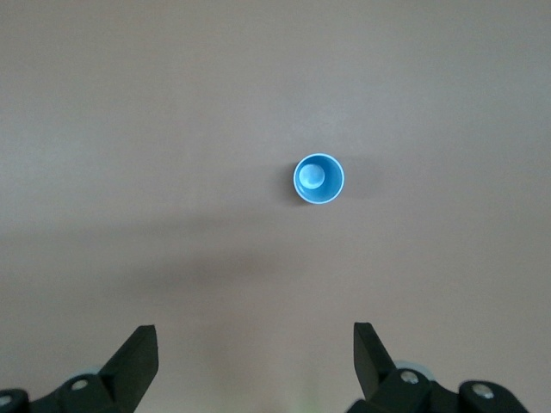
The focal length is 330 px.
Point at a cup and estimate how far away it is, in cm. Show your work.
Location: (318, 178)
Endpoints: (318, 153), (318, 203)
Size in pixels = 203 - 153 = 50 px
Real size ≈ 8.6 cm
Distance = focal length × real size / size in pixels = 330 × 8.6 / 50 = 56.8 cm
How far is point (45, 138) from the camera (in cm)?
61.9
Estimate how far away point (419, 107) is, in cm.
61.3
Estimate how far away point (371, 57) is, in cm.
60.1
